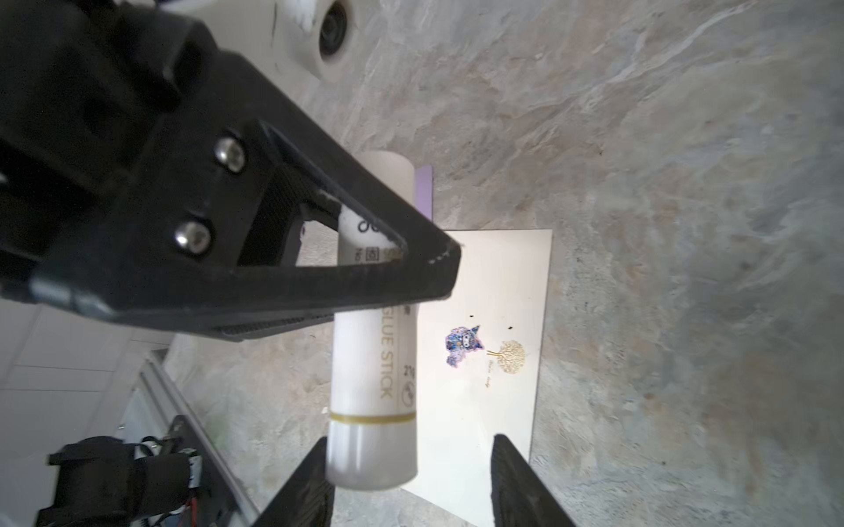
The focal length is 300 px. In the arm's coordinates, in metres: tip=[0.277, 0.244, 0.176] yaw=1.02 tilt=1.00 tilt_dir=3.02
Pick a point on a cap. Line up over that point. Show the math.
Cap: at (372, 452)
Where the gripper would land: (403, 453)
Gap right in the image ≈ 0.004 m
Gap up in the image ≈ 0.003 m
Image right, in the arm's axes = (cos(yaw), sin(yaw)) = (cos(1.02), sin(1.02)) = (0.523, 0.852)
Image up, in the arm's axes = (-sin(yaw), cos(yaw)) = (-0.852, 0.523)
Move = gap right × image right + gap up × image up = 0.004 × (0.523, 0.852) + 0.003 × (-0.852, 0.523) = (0.000, 0.005) m
Goal = tip + move = (0.277, 0.244) + (0.000, 0.005) = (0.277, 0.249) m
Length of the move = √(0.000² + 0.005²) = 0.005 m
Lined up before moving (within 0.02 m)? 0.005 < 0.02, so yes
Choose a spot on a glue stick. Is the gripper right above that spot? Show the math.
Glue stick: at (374, 374)
Where the gripper would land: (403, 453)
Gap right in the image ≈ 0.007 m (as if seen from straight overhead; perspective puts the point's pixel left of the landing spot)
Gap up in the image ≈ 0.019 m
Image right, in the arm's axes = (cos(yaw), sin(yaw)) = (cos(1.02), sin(1.02)) = (0.523, 0.852)
Image up, in the arm's axes = (-sin(yaw), cos(yaw)) = (-0.852, 0.523)
Move = gap right × image right + gap up × image up = 0.007 × (0.523, 0.852) + 0.019 × (-0.852, 0.523) = (-0.013, 0.016) m
Goal = tip + move = (0.277, 0.244) + (-0.013, 0.016) = (0.264, 0.260) m
Length of the move = √((-0.013)² + 0.016²) = 0.021 m
Lined up (within 0.02 m)? 0.021 ≥ 0.02, so no
